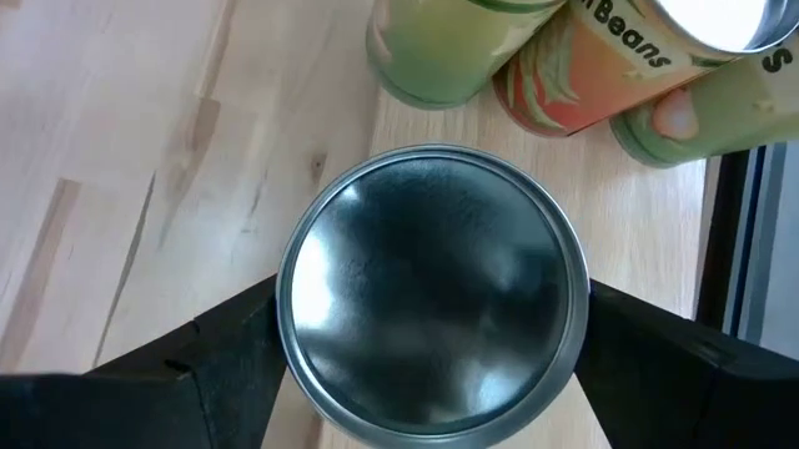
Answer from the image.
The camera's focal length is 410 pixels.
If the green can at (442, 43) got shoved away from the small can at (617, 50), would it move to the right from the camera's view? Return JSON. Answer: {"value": "no"}
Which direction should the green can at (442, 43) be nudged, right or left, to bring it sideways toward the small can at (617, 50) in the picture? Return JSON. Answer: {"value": "right"}
